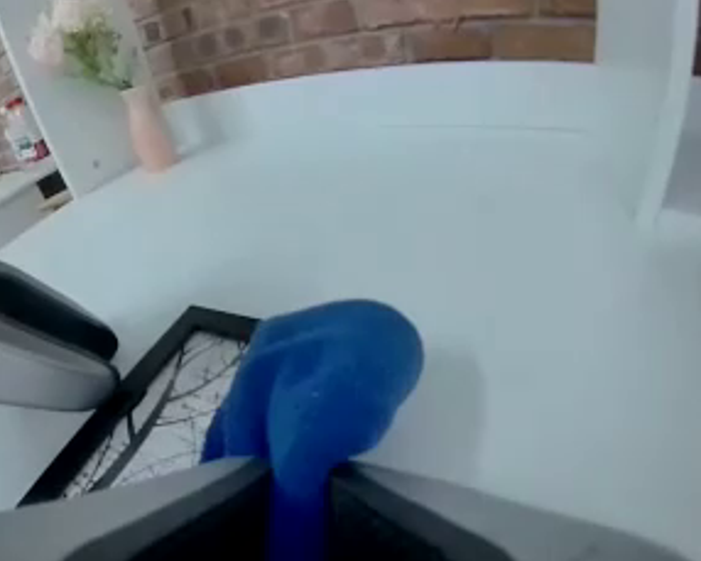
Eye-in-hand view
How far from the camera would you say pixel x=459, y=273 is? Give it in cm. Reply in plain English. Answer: Pixel x=459, y=273 has a depth from the camera of 23.4 cm.
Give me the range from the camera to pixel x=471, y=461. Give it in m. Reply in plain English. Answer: Measured from the camera, pixel x=471, y=461 is 0.142 m away.
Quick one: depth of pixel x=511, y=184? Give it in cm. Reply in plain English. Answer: Looking through the camera, pixel x=511, y=184 is about 31.8 cm away.
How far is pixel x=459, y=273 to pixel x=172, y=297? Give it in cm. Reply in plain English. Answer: Going straight from pixel x=459, y=273 to pixel x=172, y=297 covers 19.9 cm.
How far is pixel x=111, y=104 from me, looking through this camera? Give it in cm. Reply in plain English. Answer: Pixel x=111, y=104 appears at a camera distance of 49.6 cm.
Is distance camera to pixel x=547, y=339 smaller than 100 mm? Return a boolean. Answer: False
